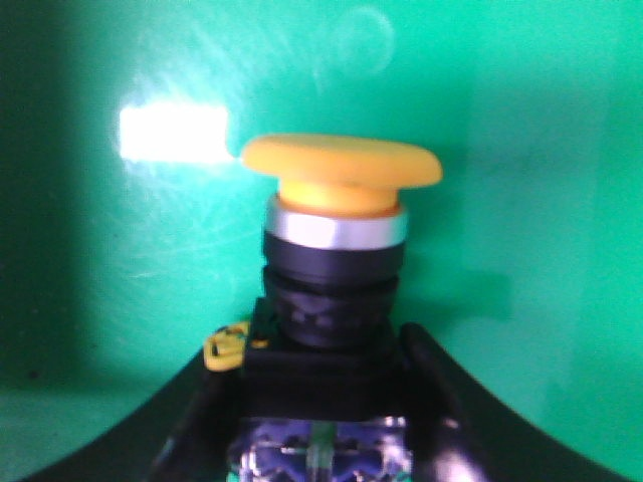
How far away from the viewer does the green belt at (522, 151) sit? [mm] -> The depth is 124 millimeters.
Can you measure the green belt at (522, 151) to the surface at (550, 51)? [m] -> roughly 0.024 meters
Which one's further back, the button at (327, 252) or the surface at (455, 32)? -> The farther one is the surface at (455, 32).
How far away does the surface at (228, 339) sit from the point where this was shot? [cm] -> Somewhere near 10.6 centimeters.
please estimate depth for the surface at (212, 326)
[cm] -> It's about 12.9 centimeters away.
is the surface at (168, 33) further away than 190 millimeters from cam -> No
